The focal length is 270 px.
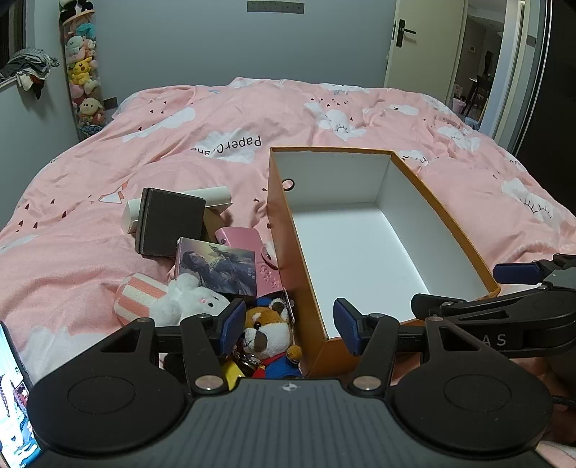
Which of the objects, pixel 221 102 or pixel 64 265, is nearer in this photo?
pixel 64 265

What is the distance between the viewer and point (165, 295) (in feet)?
0.63

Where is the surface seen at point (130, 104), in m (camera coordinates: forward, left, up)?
(0.767, 0.582, 0.501)

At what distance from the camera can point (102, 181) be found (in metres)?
0.43

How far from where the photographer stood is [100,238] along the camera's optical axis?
0.849 feet

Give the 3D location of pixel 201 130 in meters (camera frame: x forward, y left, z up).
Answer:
(0.564, 0.204, 0.256)

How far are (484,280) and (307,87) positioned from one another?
3.366 ft

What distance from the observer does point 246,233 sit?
0.34 metres

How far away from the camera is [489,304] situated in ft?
0.36

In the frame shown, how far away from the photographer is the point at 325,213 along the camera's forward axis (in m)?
0.44

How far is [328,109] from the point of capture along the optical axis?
0.70m

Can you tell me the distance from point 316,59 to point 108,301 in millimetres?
2067

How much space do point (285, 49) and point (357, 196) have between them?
1726 millimetres

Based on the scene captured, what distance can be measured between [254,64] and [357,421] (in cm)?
206.5

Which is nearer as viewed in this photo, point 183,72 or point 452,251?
point 452,251

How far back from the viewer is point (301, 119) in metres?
0.59

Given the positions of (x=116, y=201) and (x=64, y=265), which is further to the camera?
(x=116, y=201)

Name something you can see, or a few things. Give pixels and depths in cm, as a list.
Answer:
- grey wall (202,47): 145.7 cm
- white bunny (187,301): 19.5 cm
- fox toy (268,333): 23.4 cm
- open door (418,43): 156.4 cm
- picture card (220,266): 26.4 cm
